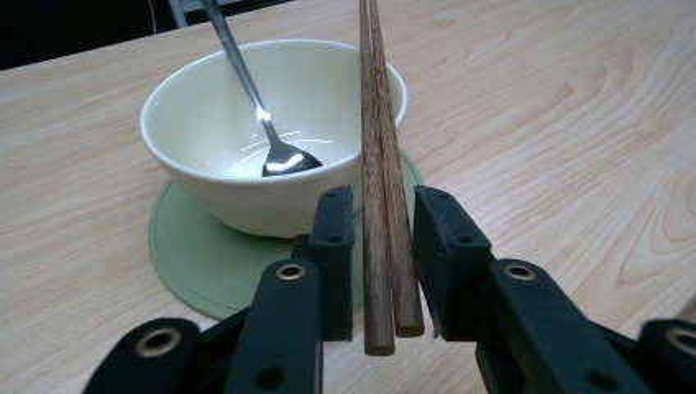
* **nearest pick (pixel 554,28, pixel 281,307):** pixel 281,307
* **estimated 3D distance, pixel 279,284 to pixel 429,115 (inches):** 9
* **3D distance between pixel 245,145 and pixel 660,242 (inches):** 9
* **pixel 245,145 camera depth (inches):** 9
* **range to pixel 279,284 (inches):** 3
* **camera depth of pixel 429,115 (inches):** 11
